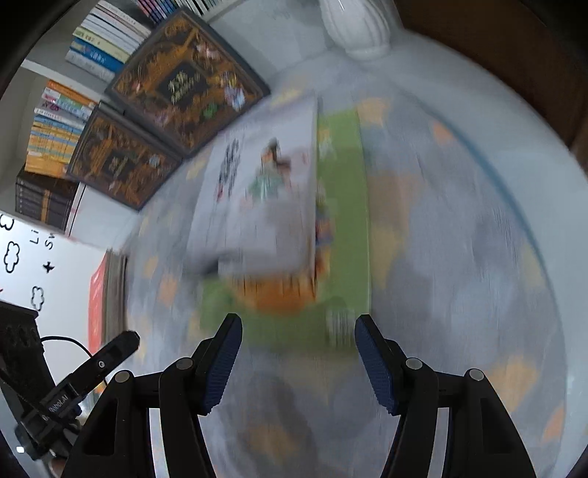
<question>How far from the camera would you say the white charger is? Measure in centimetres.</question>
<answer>not visible</answer>
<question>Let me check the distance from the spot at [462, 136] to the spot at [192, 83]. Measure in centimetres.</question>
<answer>36.6</answer>
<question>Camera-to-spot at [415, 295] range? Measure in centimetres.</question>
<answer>12.9</answer>
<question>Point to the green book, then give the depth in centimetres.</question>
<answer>[349, 206], 16.0 centimeters</answer>
